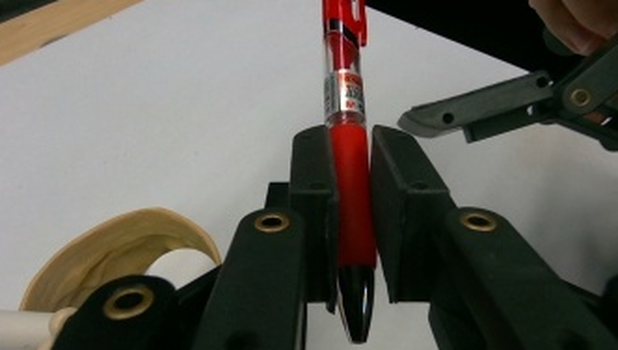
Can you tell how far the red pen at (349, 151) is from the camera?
The depth is 10.4 cm.
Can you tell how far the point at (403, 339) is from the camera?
The depth is 22.5 cm.
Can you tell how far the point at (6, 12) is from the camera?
The depth is 152.3 cm.
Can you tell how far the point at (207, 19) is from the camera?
The depth is 41.8 cm.
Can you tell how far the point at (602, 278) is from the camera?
The depth is 24.8 cm.
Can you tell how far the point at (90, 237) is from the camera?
The depth is 17.5 cm.
